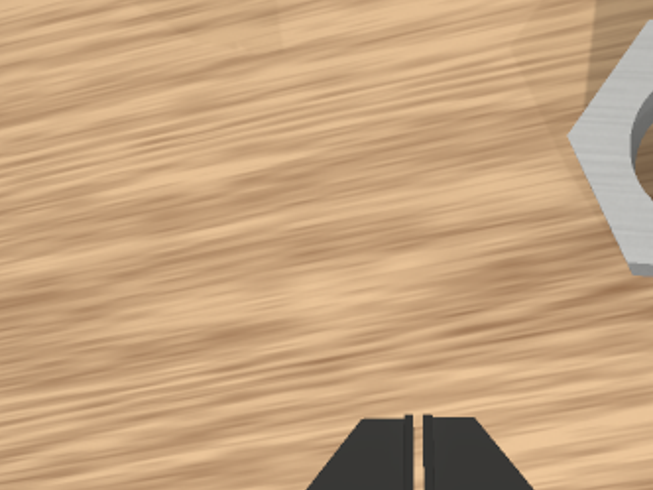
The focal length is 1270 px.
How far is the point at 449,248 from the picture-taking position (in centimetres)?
22.2

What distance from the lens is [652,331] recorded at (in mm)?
211

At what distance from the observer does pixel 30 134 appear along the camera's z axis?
0.812 feet

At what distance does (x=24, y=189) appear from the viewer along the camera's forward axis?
0.808 feet

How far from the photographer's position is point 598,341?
0.698 ft

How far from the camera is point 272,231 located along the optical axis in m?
0.231

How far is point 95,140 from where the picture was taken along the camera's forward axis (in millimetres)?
243

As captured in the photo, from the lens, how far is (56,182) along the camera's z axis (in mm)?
245

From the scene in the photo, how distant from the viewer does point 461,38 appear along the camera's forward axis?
226 mm
